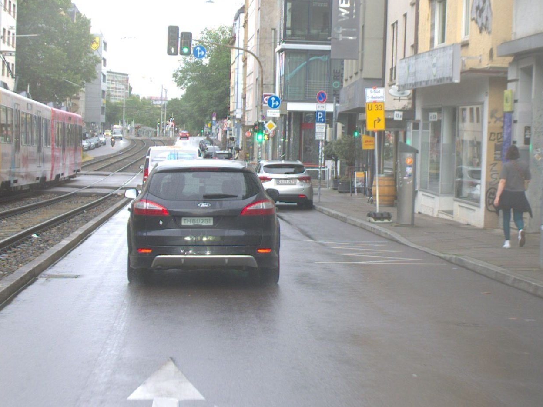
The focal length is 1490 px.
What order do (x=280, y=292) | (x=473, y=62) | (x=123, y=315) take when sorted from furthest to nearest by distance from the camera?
(x=473, y=62) → (x=280, y=292) → (x=123, y=315)

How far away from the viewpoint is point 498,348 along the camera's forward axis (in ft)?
41.4

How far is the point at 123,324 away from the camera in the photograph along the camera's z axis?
13.7 meters

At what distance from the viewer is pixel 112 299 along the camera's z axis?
16039 millimetres

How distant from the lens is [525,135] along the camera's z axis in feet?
91.9

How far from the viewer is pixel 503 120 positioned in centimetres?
3059

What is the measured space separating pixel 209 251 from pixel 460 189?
2034 cm

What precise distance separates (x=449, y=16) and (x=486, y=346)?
25.9 meters

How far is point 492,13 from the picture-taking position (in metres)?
32.0

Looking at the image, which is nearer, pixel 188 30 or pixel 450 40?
pixel 450 40

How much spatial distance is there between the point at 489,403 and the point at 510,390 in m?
0.64

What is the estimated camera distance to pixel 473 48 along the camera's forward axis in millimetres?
30922

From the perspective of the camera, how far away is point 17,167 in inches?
1731

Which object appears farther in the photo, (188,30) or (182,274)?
(188,30)

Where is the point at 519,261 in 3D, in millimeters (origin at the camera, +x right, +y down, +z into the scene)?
(3470, 812, 21045)

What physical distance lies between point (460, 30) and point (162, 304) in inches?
840

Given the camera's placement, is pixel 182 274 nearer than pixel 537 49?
Yes

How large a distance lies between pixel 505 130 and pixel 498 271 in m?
11.5

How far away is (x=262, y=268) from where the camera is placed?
16544 millimetres

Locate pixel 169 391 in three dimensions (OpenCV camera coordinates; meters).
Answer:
(-0.67, 1.24, 9.90)

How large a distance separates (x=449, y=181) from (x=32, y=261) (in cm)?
1995

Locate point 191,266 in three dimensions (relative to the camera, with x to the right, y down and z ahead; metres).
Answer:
(-0.89, 0.69, 16.42)

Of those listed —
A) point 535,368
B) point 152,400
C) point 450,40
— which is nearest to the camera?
point 152,400
